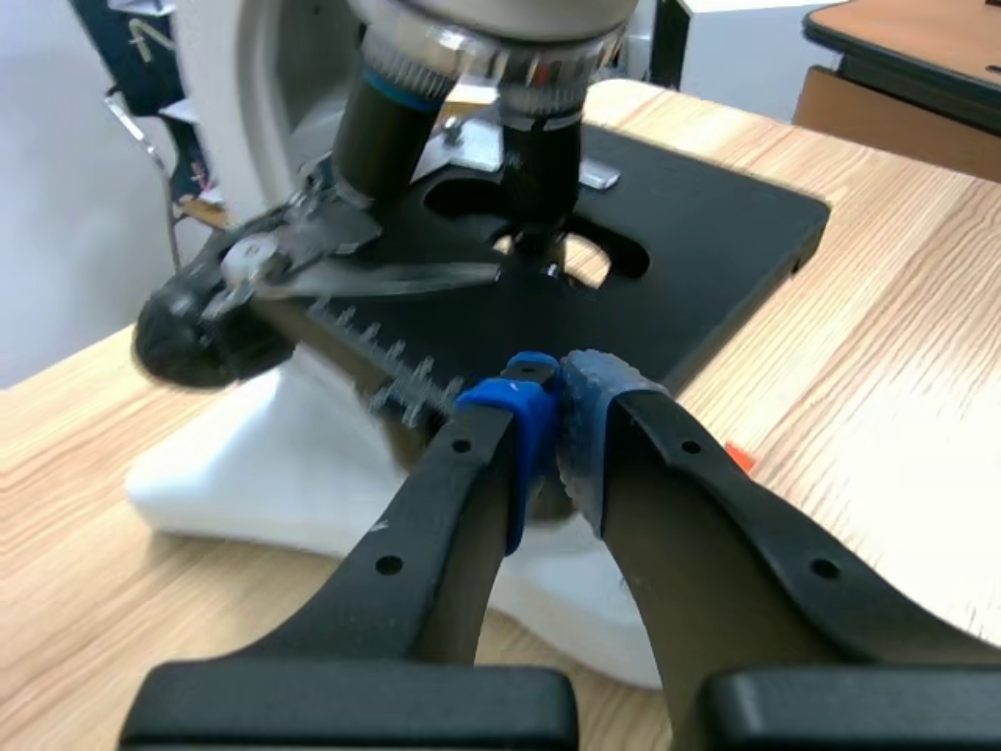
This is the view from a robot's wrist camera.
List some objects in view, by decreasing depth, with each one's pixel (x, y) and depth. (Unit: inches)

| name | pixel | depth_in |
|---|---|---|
| small red object | [740, 457] | 13.6 |
| white microscope | [419, 191] | 7.9 |

